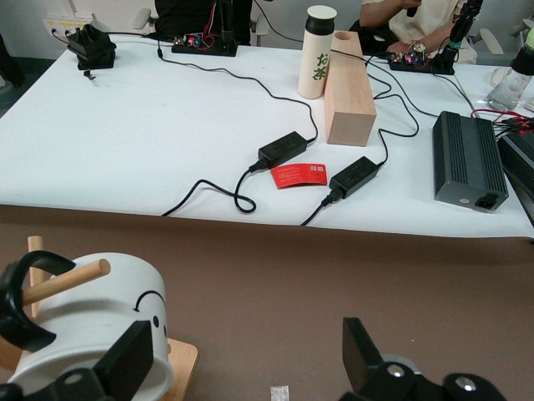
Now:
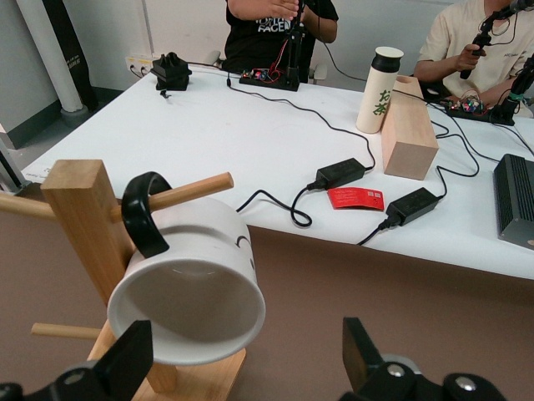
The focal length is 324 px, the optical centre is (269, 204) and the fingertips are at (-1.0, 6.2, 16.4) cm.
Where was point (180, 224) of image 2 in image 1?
[72, 300]
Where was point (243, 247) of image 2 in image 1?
[144, 308]
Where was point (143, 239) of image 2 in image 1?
[20, 337]
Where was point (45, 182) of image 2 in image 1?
out of view
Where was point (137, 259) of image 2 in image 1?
[24, 350]
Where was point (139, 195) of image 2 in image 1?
[11, 289]
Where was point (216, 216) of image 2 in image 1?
[114, 280]
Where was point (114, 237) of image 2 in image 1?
out of view
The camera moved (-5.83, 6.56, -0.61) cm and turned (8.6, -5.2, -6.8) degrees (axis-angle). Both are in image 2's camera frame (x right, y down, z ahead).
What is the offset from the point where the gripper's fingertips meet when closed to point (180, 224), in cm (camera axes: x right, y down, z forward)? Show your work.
Same point in image 1: (72, 300)
Lens distortion: small
Corrected for the turn = (72, 300) rotated by (-8.6, 5.2, 6.8) degrees = (89, 326)
Shift in y = 326 − 224 = 102 px
Pixels from centre = 326 − 204 = 122 px
Depth = (focal length × move down − pixels from centre × move ahead) ÷ shift = (324 × 6.56 − 122 × (-0.61)) ÷ 102 = (2125.44 − (-74.42)) ÷ 102 = 2199.86 ÷ 102 = 21.6 cm
Right of the camera = (x − centre x) × depth ÷ focal length = (180 − 269) × 21.6 ÷ 324 = -5.9 cm
Down from the camera = (y − centre y) × depth ÷ focal length = (224 − 204) × 21.6 ÷ 324 = 1.3 cm
Offset = (right, down, depth) − fingertips = (-5.9, 1.3, 21.6) − (-1.0, 6.2, 16.4) = (-4.9, -4.9, 5.2) cm
Between the fingers? no
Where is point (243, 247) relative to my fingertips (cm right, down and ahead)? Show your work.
Same point in image 1: (144, 308)
Lens distortion: small
Corrected for the turn = (144, 308) rotated by (-8.6, 5.2, 6.8) degrees = (156, 346)
Shift in y = 346 − 247 = 99 px
Pixels from centre = 346 − 204 = 142 px
Depth = (focal length × move down − pixels from centre × move ahead) ÷ shift = (324 × 6.56 − 142 × (-0.61)) ÷ 99 = (2125.44 − (-86.62)) ÷ 99 = 2212.06 ÷ 99 = 22.3 cm
Right of the camera = (x − centre x) × depth ÷ focal length = (243 − 269) × 22.3 ÷ 324 = -1.8 cm
Down from the camera = (y − centre y) × depth ÷ focal length = (247 − 204) × 22.3 ÷ 324 = 3.0 cm
Offset = (right, down, depth) − fingertips = (-1.8, 3.0, 22.3) − (-1.0, 6.2, 16.4) = (-0.8, -3.2, 5.9) cm
Between the fingers? no
